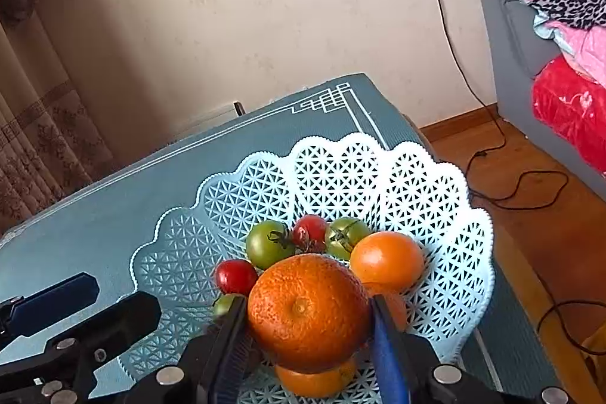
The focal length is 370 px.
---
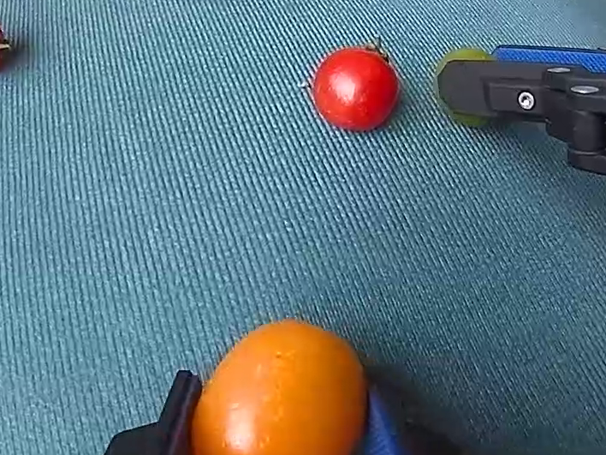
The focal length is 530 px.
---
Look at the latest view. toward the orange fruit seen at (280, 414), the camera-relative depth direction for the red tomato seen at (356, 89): closer
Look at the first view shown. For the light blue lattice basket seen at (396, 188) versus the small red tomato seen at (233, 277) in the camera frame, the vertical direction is up.
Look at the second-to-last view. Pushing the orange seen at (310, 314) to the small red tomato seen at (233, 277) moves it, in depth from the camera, farther
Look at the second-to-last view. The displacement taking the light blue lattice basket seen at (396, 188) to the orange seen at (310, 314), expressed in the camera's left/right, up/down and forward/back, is 6 centimetres to the left, 4 centimetres down and 14 centimetres back.
